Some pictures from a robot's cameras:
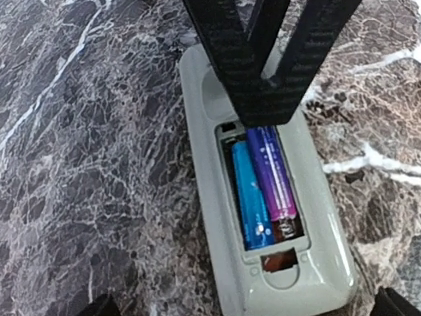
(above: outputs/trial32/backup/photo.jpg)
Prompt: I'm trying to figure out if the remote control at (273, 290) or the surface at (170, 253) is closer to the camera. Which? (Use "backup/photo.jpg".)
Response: remote control at (273, 290)

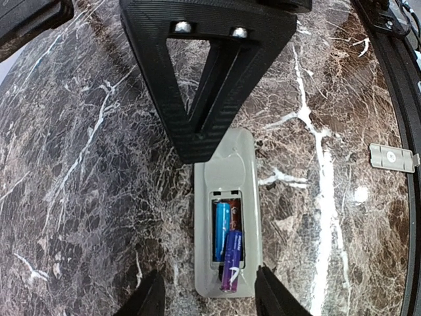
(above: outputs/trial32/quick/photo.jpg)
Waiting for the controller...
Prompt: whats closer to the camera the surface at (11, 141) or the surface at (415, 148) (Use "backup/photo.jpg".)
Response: surface at (415, 148)

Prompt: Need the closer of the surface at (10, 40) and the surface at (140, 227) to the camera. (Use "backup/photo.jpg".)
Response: surface at (140, 227)

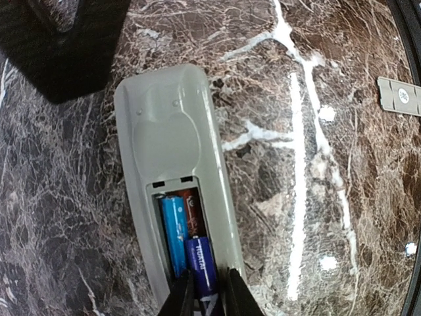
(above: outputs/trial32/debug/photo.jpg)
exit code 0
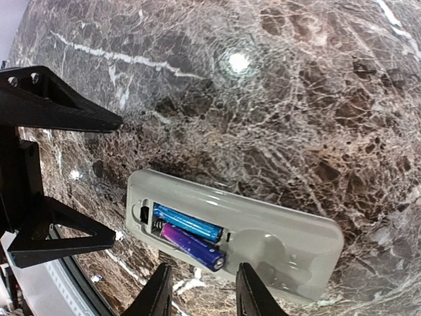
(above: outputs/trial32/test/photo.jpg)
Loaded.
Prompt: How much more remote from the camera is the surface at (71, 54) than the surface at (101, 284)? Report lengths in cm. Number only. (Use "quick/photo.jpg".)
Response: 14.2

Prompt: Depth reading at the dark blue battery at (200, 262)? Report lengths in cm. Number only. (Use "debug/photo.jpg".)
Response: 8.9

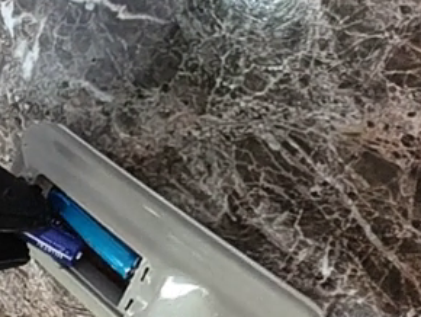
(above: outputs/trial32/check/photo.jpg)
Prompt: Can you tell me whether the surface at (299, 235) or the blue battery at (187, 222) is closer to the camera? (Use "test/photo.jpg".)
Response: surface at (299, 235)

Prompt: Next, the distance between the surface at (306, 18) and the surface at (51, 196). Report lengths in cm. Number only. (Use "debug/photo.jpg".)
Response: 20.4

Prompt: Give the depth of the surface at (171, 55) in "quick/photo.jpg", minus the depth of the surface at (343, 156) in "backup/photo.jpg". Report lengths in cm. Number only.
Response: 11.8

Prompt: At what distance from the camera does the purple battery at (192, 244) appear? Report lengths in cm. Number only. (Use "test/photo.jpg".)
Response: 11.3

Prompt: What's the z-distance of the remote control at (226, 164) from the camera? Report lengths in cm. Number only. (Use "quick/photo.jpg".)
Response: 17.0

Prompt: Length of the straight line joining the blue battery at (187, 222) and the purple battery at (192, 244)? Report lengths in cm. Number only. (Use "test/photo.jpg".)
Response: 1.2

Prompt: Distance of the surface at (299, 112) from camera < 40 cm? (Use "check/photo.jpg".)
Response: yes

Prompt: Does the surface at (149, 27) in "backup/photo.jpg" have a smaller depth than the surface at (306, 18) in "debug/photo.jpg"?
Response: no

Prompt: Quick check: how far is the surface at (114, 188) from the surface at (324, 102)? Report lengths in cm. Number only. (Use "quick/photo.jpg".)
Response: 22.3

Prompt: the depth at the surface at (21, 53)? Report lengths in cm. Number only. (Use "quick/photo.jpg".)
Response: 37.9

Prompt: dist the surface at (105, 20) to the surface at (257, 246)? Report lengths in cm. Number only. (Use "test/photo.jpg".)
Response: 22.5

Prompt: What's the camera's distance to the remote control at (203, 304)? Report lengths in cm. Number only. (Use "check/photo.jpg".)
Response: 14.7

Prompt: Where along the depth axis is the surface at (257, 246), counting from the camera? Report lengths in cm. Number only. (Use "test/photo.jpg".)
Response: 10.1

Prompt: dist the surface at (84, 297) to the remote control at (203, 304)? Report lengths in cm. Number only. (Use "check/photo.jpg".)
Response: 4.7

